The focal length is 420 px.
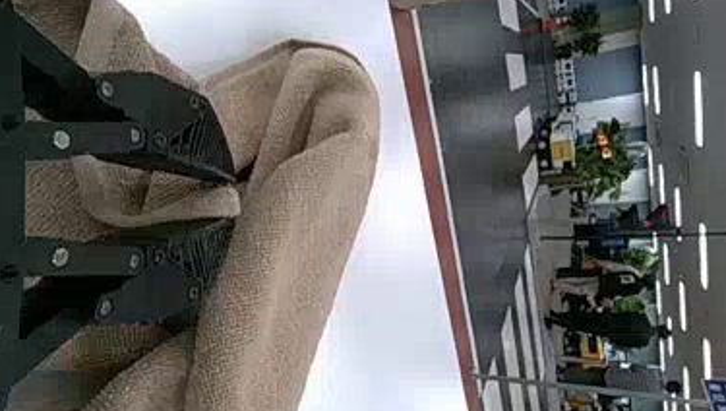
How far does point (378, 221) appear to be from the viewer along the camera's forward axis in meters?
0.440

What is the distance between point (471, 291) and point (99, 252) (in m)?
3.610

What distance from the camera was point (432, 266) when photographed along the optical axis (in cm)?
56.6

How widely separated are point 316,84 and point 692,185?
9.743 meters

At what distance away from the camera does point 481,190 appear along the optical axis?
4119 mm

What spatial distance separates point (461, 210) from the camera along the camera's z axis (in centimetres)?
352.1

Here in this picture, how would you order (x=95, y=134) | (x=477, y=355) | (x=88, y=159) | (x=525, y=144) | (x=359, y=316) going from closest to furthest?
(x=95, y=134), (x=88, y=159), (x=359, y=316), (x=477, y=355), (x=525, y=144)

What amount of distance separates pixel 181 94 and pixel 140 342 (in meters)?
0.122

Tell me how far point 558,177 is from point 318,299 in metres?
8.660

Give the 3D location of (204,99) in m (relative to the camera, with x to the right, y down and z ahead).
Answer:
(-0.067, -0.045, 0.178)

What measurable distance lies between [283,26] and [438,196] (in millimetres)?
2782

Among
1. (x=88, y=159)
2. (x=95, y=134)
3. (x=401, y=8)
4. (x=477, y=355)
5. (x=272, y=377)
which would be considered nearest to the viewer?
(x=95, y=134)

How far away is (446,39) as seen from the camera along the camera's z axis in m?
3.530

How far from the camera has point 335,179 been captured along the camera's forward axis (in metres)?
0.222

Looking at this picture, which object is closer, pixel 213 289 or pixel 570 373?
pixel 213 289

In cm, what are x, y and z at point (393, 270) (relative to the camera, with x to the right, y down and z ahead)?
(3.5, 7.2, 46.5)

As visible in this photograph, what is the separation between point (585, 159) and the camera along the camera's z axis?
8.350 metres

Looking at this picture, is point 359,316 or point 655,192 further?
point 655,192

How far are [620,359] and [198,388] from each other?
9814mm

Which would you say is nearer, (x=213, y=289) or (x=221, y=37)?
(x=213, y=289)

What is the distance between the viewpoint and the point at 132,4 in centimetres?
21.9

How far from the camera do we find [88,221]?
0.189 m

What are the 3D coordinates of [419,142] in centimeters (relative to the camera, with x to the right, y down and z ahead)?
(37.9, -42.3, 279.8)
